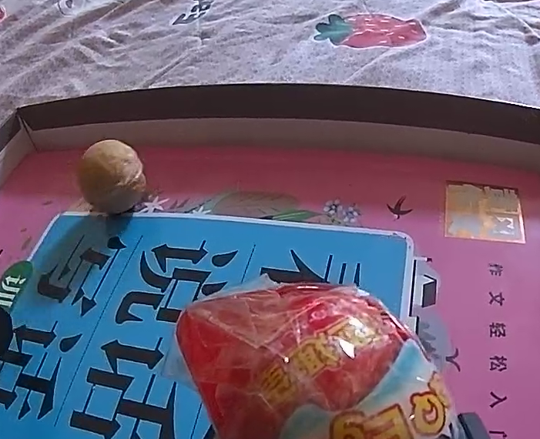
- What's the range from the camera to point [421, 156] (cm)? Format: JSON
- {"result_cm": 20.4}
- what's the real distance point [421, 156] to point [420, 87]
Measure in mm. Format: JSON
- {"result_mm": 75}
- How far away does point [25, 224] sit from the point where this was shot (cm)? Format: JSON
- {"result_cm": 22.2}
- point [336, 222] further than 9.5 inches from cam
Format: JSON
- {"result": false}
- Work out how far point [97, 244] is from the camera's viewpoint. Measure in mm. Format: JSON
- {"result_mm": 200}
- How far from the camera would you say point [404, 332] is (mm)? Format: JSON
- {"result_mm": 93}
